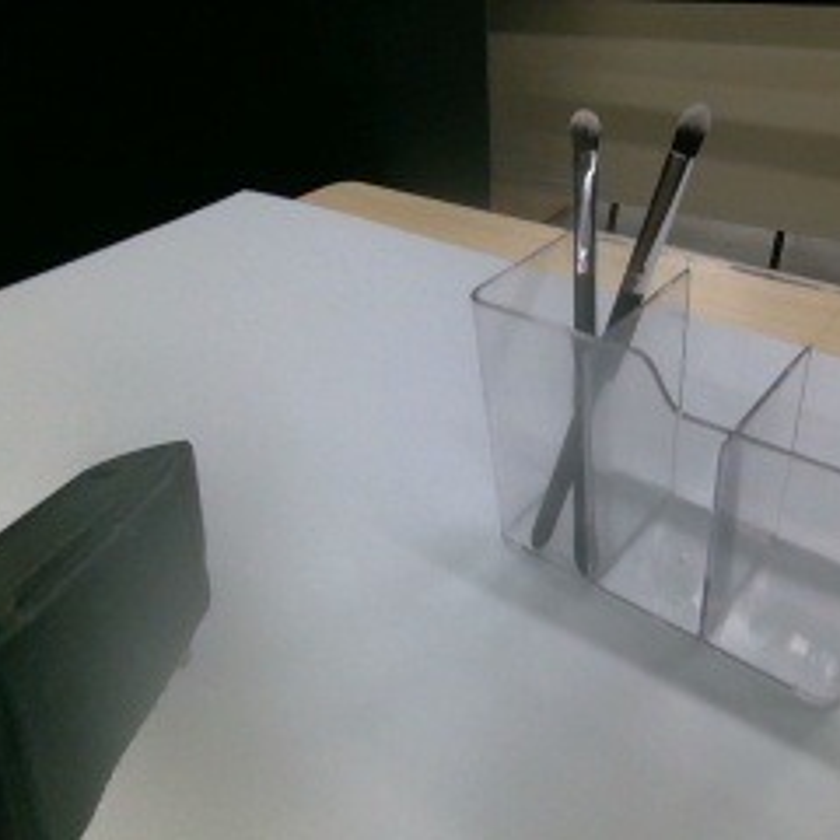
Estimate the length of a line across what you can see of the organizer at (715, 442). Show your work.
Real size ≈ 10.9 cm
Opposite edges: (636, 602), (741, 272)
Size in the image = √((741 − 636)² + (602 − 272)²) = 346 px
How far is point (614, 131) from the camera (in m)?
1.578
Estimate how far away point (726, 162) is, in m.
1.471
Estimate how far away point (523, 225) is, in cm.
57.5
